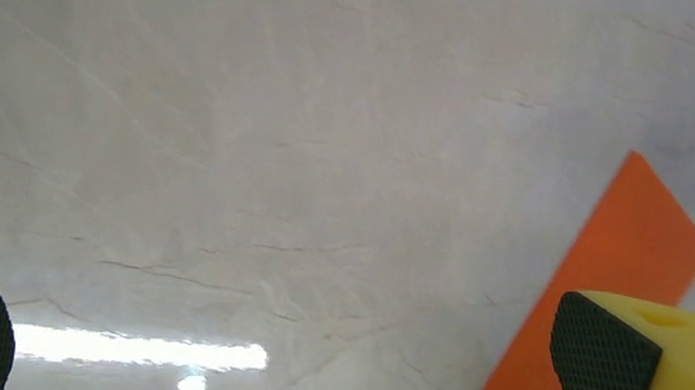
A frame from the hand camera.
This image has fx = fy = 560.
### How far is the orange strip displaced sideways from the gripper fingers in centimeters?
17.1 centimetres right.

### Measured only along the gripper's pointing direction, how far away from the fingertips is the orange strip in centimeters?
13.5 centimetres.

